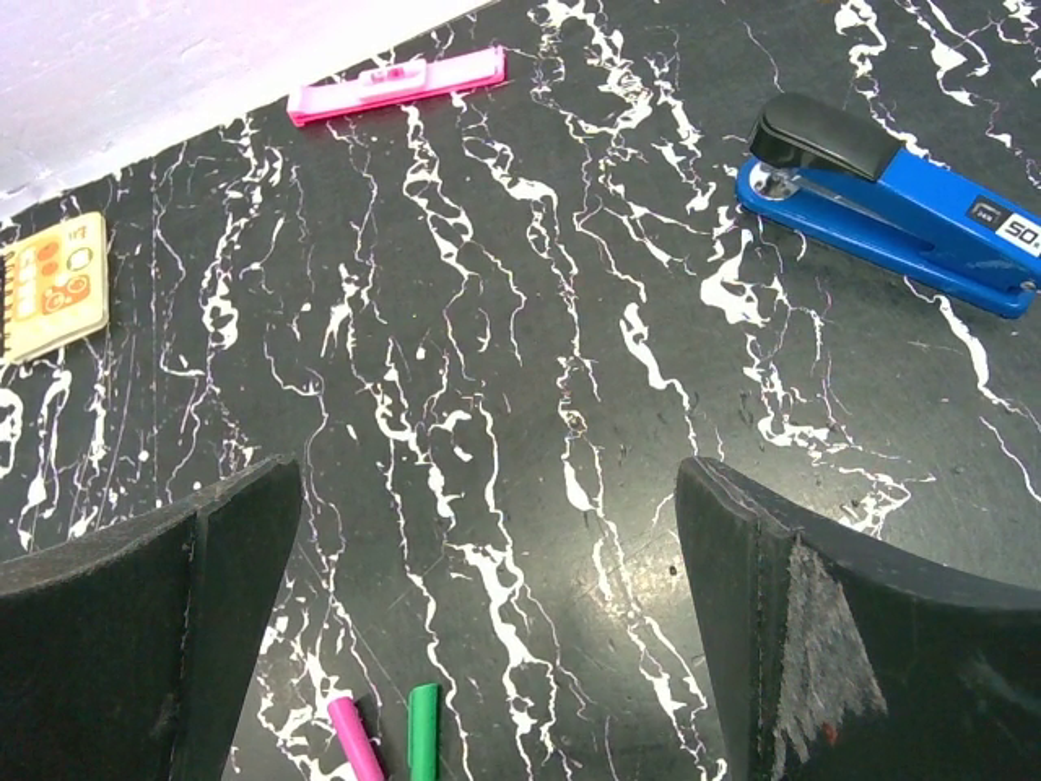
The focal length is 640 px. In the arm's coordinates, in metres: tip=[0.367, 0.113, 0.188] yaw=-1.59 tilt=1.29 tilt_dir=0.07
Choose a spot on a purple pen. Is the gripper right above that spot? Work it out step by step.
Purple pen: at (360, 752)
Going straight down, the gripper lands at: (602, 566)
Error right in the image ≈ -0.114 m
Error up in the image ≈ -0.079 m
Image right, in the arm's axes = (cos(yaw), sin(yaw)) = (cos(-1.59), sin(-1.59)) = (-0.019, -1.000)
Image up, in the arm's axes = (-sin(yaw), cos(yaw)) = (1.000, -0.019)
Move = error right × image right + error up × image up = -0.114 × (-0.019, -1.000) + (-0.079) × (1.000, -0.019) = (-0.077, 0.116) m
Goal = tip + move = (0.367, 0.113) + (-0.077, 0.116) = (0.290, 0.229) m
Length of the move = √((-0.077)² + 0.116²) = 0.139 m
Lined up (within 0.02 m)? 0.139 ≥ 0.02, so no
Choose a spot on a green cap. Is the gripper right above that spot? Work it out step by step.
Green cap: at (425, 695)
Going straight down, the gripper lands at: (602, 566)
Error right in the image ≈ -0.084 m
Error up in the image ≈ -0.056 m
Image right, in the arm's axes = (cos(yaw), sin(yaw)) = (cos(-1.59), sin(-1.59)) = (-0.019, -1.000)
Image up, in the arm's axes = (-sin(yaw), cos(yaw)) = (1.000, -0.019)
Move = error right × image right + error up × image up = -0.084 × (-0.019, -1.000) + (-0.056) × (1.000, -0.019) = (-0.054, 0.085) m
Goal = tip + move = (0.367, 0.113) + (-0.054, 0.085) = (0.313, 0.198) m
Length of the move = √((-0.054)² + 0.085²) = 0.101 m
Lined up (within 0.02 m)? 0.101 ≥ 0.02, so no
